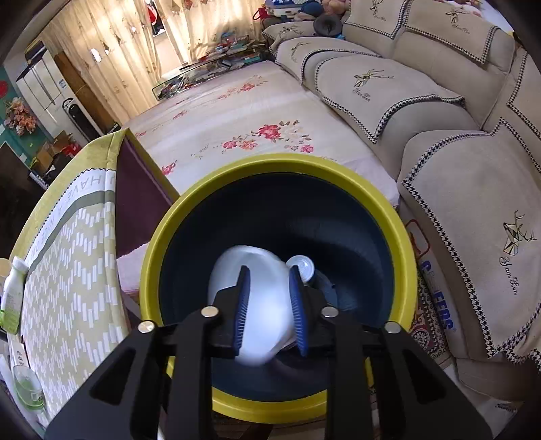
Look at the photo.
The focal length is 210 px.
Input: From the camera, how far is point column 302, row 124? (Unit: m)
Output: Approximately 0.973 m.
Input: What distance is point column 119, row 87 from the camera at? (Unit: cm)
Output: Approximately 162.5 cm.
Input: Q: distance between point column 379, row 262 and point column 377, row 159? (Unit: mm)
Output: Approximately 750 mm.
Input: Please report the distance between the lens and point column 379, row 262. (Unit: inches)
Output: Approximately 6.4 in.
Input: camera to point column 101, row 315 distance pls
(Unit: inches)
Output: Approximately 4.4 in.
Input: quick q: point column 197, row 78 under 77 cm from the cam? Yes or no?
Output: No.
